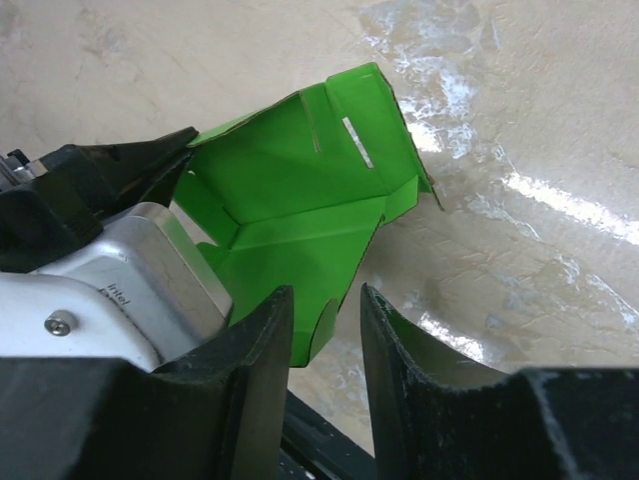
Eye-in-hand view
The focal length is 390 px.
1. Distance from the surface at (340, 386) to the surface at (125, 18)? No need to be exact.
39 cm
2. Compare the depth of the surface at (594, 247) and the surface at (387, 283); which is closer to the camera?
the surface at (594, 247)
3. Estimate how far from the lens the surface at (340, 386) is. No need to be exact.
28 cm
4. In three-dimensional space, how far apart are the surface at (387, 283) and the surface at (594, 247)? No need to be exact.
12 cm
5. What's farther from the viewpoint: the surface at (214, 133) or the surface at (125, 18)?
the surface at (125, 18)
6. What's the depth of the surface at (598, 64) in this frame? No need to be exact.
21 cm
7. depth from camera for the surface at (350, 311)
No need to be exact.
28 cm
